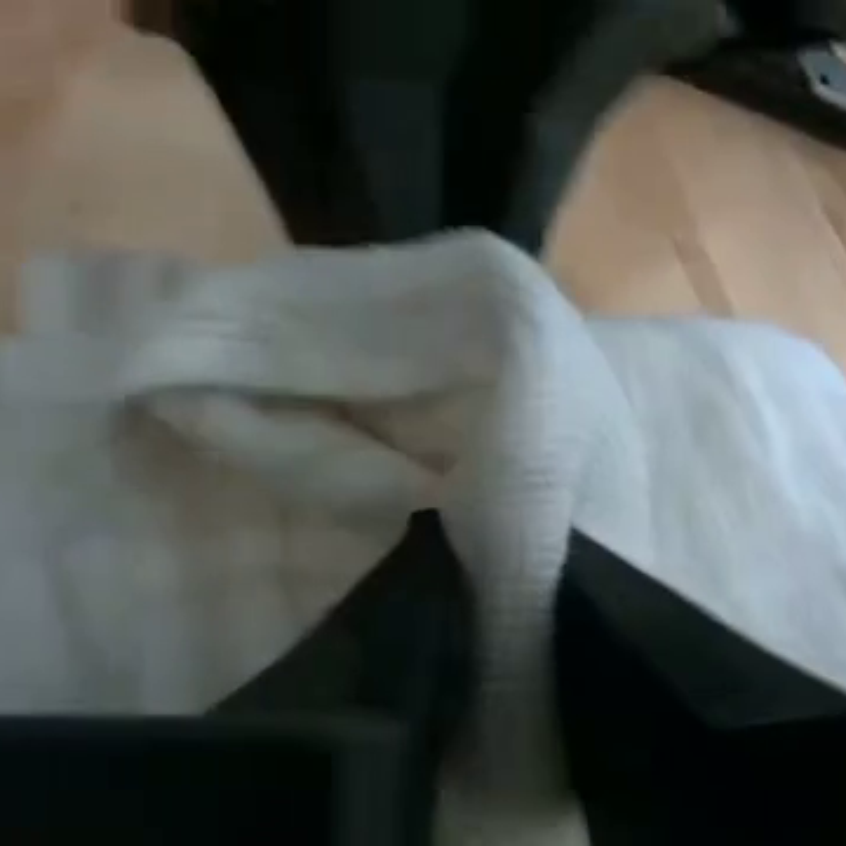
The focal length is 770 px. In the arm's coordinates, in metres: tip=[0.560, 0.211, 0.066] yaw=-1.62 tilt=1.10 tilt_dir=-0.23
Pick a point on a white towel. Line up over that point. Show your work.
White towel: at (501, 447)
Spot straight below the gripper: (516, 552)
Error right in the picture ≈ -0.012 m
Error up in the picture ≈ -0.001 m
Picture right, in the arm's axes = (cos(yaw), sin(yaw)) = (cos(-1.62), sin(-1.62)) = (-0.049, -0.999)
Picture up, in the arm's axes = (-sin(yaw), cos(yaw)) = (0.999, -0.049)
Move = error right × picture right + error up × picture up = -0.012 × (-0.049, -0.999) + (-0.001) × (0.999, -0.049) = (0.000, 0.012) m
Target = tip + move = (0.560, 0.211) + (0.000, 0.012) = (0.560, 0.223) m
Length of the move = √(0.000² + 0.012²) = 0.012 m
Lined up before the move (within 0.02 m)? 0.012 < 0.02, so yes
